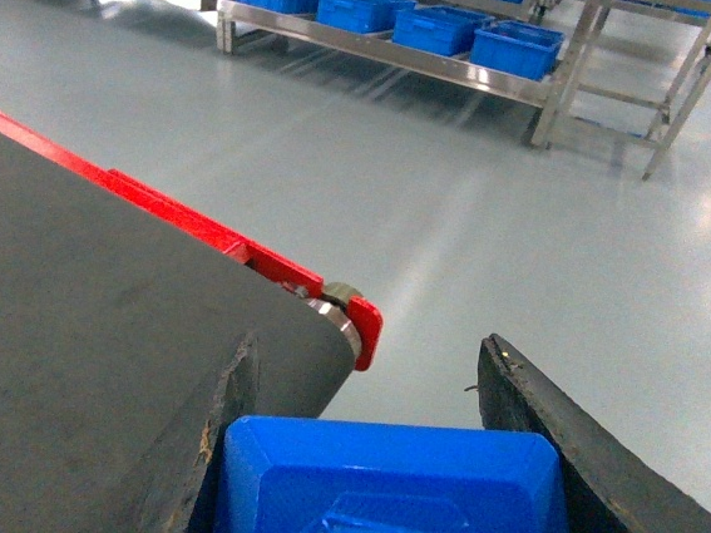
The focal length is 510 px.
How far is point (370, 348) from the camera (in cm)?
52.2
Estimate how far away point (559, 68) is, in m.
2.389
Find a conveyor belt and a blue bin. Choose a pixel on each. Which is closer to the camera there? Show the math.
Conveyor belt: pixel (80, 331), depth ≈ 43.8 cm
Blue bin: pixel (295, 475), depth ≈ 6.2 cm
Depths: 6.2 < 43.8
Answer: blue bin
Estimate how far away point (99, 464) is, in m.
0.350
